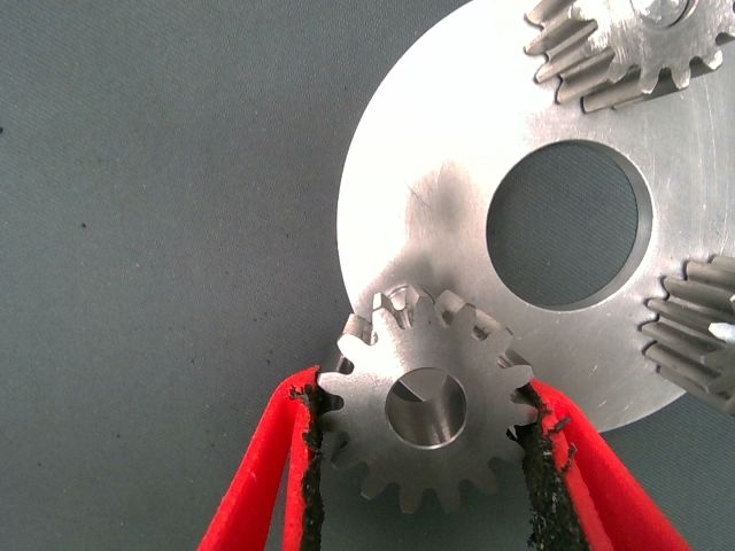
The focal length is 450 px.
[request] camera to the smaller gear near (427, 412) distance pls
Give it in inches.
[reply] 3.7
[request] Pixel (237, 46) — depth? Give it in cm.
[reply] 12.7
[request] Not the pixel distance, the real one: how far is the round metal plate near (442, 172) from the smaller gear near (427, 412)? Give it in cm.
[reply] 6.9
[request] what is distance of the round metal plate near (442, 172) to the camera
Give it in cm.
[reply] 12.9
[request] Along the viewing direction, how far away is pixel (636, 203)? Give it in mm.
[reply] 141
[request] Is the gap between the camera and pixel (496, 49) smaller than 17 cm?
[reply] Yes
